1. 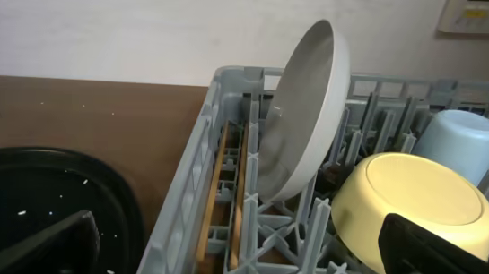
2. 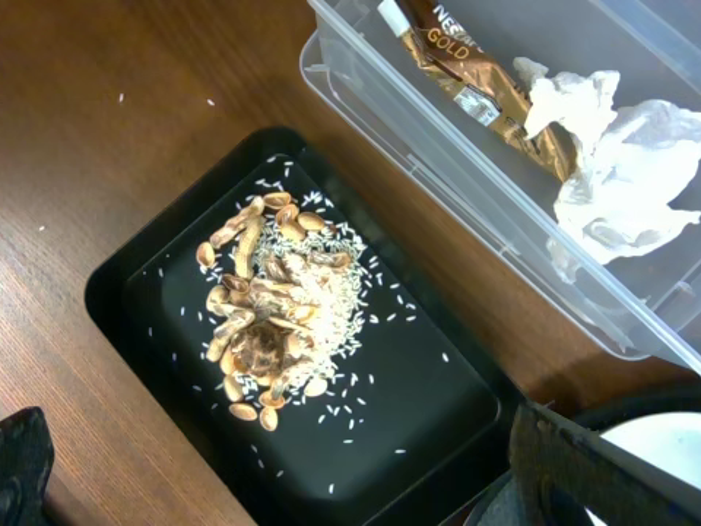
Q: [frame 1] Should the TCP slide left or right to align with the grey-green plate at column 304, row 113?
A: right
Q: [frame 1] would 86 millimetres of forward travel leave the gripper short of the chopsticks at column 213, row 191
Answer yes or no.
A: yes
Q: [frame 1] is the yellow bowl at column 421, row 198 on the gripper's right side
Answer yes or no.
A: yes
